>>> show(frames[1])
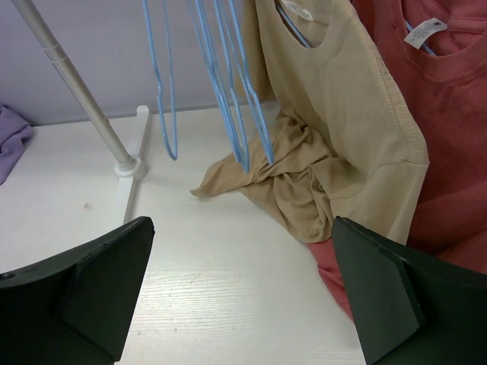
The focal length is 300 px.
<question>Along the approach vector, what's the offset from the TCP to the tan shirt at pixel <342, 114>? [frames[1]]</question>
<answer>Roughly 17.7 cm</answer>
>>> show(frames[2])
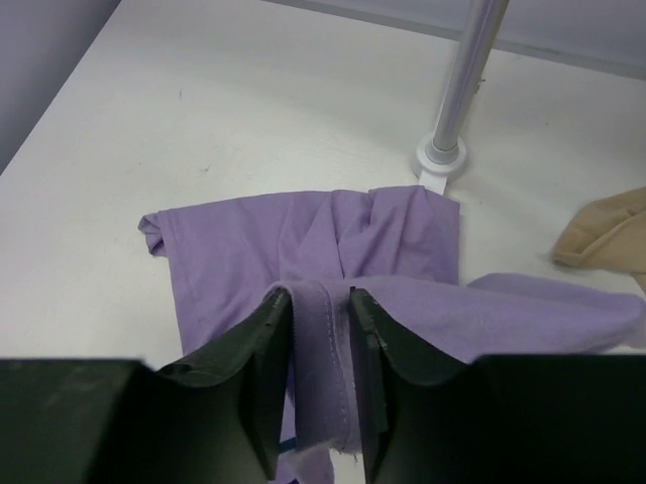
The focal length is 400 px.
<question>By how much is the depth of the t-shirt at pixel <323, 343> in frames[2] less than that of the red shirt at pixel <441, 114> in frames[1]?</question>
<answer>14.2 cm</answer>
